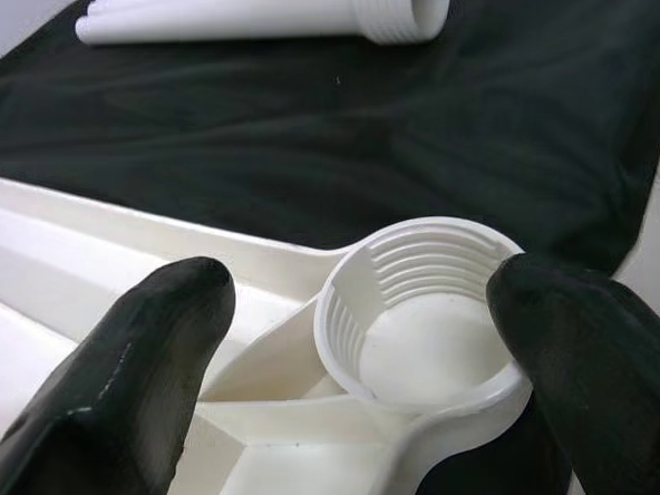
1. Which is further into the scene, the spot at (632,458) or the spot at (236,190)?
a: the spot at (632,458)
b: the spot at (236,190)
b
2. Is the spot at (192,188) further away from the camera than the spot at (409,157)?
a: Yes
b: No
a
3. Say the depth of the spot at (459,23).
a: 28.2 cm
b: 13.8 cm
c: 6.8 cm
a
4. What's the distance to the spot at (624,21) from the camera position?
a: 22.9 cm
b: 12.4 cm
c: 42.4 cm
a
